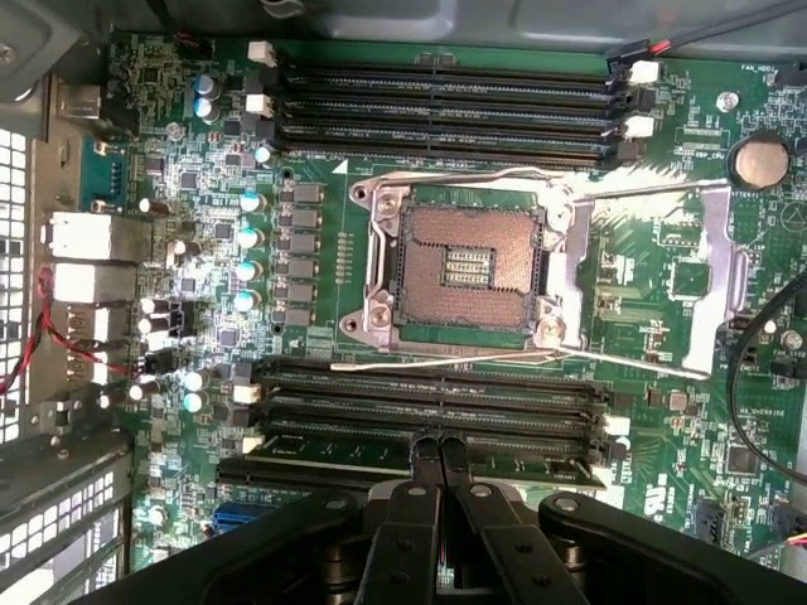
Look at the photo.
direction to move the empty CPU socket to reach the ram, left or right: left
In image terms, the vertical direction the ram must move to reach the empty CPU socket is up.
